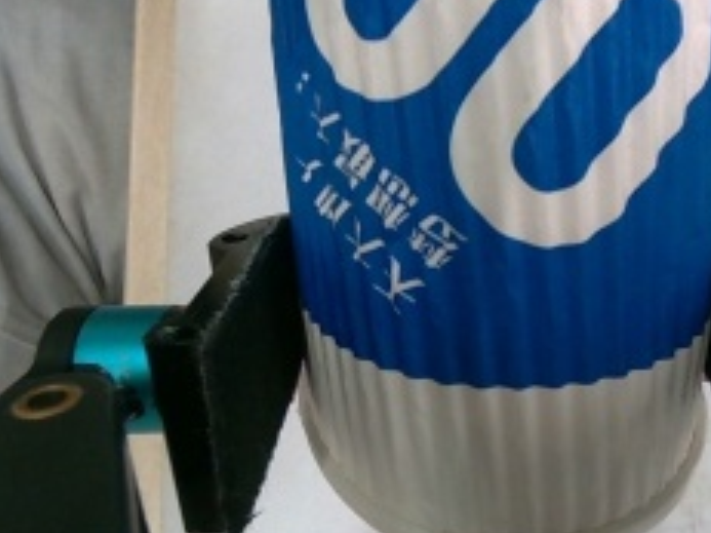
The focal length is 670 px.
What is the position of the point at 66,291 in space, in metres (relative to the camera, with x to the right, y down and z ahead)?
(-0.130, 0.012, 0.324)

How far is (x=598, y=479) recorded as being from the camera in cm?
8.6

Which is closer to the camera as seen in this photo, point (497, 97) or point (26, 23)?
point (497, 97)

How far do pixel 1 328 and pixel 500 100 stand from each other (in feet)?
0.92

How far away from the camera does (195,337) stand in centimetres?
7.7

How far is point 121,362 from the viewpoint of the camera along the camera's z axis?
0.269ft

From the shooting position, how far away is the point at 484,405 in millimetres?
83

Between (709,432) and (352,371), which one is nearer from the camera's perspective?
(352,371)

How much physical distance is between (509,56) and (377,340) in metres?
0.04

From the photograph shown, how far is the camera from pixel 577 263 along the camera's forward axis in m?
0.07

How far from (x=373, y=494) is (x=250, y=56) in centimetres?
17.8

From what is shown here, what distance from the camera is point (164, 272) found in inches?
8.68

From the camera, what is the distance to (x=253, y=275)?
0.09m

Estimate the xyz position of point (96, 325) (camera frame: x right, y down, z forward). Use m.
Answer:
(-0.031, 0.007, 0.087)

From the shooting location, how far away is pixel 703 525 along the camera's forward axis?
19.8 cm

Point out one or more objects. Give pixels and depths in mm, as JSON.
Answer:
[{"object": "cup", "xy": [509, 161], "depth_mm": 70}]

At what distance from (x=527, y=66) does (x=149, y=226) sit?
7.00 inches
